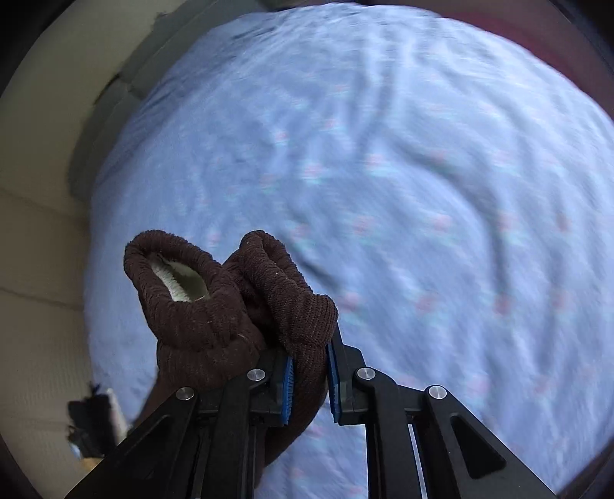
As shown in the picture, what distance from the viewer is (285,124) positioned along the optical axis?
1.136ft

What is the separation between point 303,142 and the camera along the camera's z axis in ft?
1.054

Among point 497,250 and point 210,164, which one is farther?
point 210,164

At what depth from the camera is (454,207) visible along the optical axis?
0.218 meters

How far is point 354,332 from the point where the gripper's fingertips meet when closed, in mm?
121

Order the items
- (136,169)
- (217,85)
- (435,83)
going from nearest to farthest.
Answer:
1. (435,83)
2. (217,85)
3. (136,169)

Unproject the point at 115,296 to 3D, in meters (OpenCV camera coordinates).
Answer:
(-0.560, 0.098, 0.513)

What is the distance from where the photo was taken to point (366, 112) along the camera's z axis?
0.287 metres

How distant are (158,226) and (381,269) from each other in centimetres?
46.3

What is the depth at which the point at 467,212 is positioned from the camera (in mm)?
210

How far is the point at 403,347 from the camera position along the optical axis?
0.215m

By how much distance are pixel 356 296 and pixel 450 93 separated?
326 millimetres

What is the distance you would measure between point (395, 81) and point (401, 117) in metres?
0.092

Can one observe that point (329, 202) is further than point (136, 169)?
No

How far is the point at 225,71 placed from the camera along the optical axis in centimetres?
54.6

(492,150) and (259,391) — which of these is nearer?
(259,391)

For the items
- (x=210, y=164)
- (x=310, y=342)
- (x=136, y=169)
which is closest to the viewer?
(x=310, y=342)

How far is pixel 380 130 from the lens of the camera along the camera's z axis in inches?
10.68

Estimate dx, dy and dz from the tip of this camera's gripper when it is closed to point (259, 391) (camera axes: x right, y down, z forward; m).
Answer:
(-0.018, 0.007, -0.058)

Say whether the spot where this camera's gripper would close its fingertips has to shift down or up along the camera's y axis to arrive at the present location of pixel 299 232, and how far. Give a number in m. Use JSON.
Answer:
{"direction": "up", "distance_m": 0.073}

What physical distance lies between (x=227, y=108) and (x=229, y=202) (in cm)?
28.9

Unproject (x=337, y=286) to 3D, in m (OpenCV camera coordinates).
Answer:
(0.031, 0.025, 0.254)

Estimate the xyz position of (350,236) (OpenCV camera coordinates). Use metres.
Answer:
(0.047, -0.030, 0.265)

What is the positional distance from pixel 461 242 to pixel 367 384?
20.8 centimetres

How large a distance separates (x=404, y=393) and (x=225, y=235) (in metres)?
0.321

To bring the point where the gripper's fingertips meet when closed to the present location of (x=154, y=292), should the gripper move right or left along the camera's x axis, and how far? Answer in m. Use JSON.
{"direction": "left", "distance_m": 0.070}

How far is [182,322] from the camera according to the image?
81 millimetres
